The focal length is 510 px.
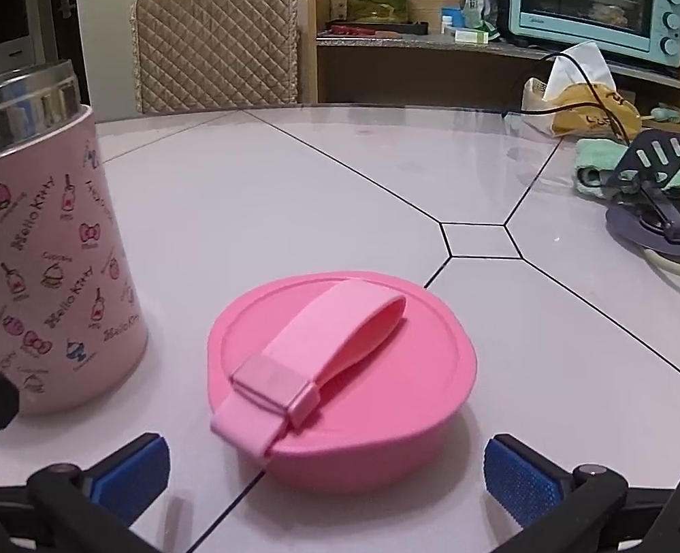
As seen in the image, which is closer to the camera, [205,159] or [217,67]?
[205,159]

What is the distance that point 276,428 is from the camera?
0.421 feet

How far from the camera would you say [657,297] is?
24.7 cm

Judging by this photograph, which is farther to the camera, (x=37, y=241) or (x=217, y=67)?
(x=217, y=67)

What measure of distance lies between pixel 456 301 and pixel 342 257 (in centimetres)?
7.1

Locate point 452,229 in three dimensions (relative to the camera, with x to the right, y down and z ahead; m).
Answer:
(0.070, -0.030, 0.312)

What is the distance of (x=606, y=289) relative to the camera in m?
0.253

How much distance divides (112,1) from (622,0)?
1.304 metres

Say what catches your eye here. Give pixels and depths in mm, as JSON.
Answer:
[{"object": "cap", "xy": [340, 372], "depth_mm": 152}]

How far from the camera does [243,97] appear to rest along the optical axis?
1168mm

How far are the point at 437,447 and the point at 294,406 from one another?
57 mm

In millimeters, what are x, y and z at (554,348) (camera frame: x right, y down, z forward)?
(97, 31, 214)

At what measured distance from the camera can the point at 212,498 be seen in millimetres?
151

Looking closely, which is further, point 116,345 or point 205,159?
point 205,159

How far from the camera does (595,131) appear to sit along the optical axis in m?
0.494

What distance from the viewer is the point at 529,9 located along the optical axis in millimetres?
915

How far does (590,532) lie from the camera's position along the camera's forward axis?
68 millimetres

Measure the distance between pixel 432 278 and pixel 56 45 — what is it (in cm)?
329.7
